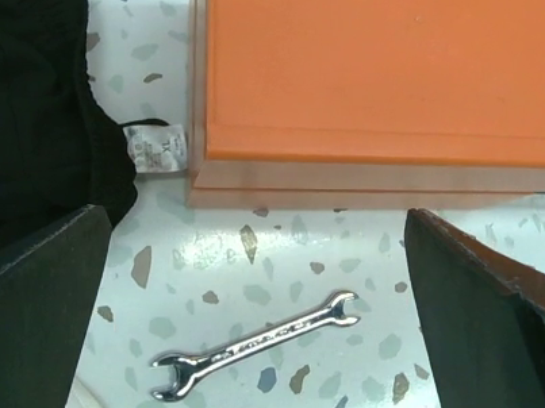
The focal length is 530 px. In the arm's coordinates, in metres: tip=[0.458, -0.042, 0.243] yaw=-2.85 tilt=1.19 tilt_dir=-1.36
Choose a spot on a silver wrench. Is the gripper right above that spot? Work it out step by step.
Silver wrench: pixel (190, 366)
Going straight down, the gripper lands at: (198, 275)
Gap right in the image ≈ -0.002 m
Gap up in the image ≈ -0.057 m
Image right, in the arm's axes = (cos(yaw), sin(yaw)) = (cos(-2.85), sin(-2.85)) = (-0.958, -0.287)
Image up, in the arm's axes = (-sin(yaw), cos(yaw)) = (0.287, -0.958)
Move = gap right × image right + gap up × image up = -0.002 × (-0.958, -0.287) + (-0.057) × (0.287, -0.958) = (-0.014, 0.055) m
New position = tip + move = (0.458, -0.042) + (-0.014, 0.055) = (0.444, 0.013) m
Distance to move = √((-0.014)² + 0.055²) = 0.057 m
Lined up (within 0.02 m)? 0.057 ≥ 0.02, so no
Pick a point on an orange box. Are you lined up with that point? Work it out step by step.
Orange box: pixel (398, 52)
Going straight down, the gripper lands at: (198, 275)
Gap right in the image ≈ 0.087 m
Gap up in the image ≈ 0.105 m
Image right, in the arm's axes = (cos(yaw), sin(yaw)) = (cos(-2.85), sin(-2.85)) = (-0.958, -0.287)
Image up, in the arm's axes = (-sin(yaw), cos(yaw)) = (0.287, -0.958)
Move = gap right × image right + gap up × image up = 0.087 × (-0.958, -0.287) + 0.105 × (0.287, -0.958) = (-0.053, -0.126) m
New position = tip + move = (0.458, -0.042) + (-0.053, -0.126) = (0.405, -0.168) m
Distance to move = √((-0.053)² + (-0.126)²) = 0.137 m
Lined up (within 0.02 m)? 0.137 ≥ 0.02, so no
